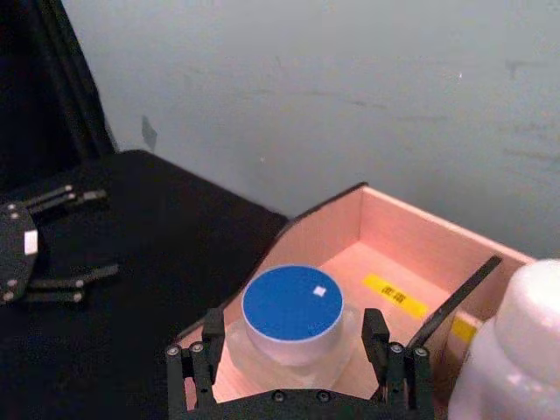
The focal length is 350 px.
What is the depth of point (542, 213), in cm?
25.7
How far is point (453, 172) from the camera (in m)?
0.291
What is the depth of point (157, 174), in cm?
63.7
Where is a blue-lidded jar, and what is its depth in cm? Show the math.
Location: (293, 316)
Edges: (292, 265), (292, 365)
Size in the image = 365 - 265 = 100 px
Actual size: about 4.4 cm
Distance = focal length * actual size / size in the image = 350 * 4.4 / 100 = 15.4 cm
